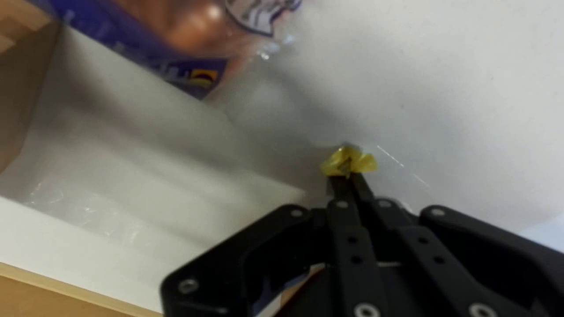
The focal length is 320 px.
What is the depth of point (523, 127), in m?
0.15
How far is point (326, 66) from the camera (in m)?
0.13
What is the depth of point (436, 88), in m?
0.14
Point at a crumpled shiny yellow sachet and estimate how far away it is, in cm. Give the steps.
Position in the image: (341, 160)
Edges: (320, 168), (371, 154)
Size in pixels = sqrt((371 - 320)^2 + (168 - 154)^2) = 53 px
True size ≈ 2.6 cm
Distance from the camera = focal length * true size / size in pixels = 320 * 2.6 / 53 = 15.7 cm
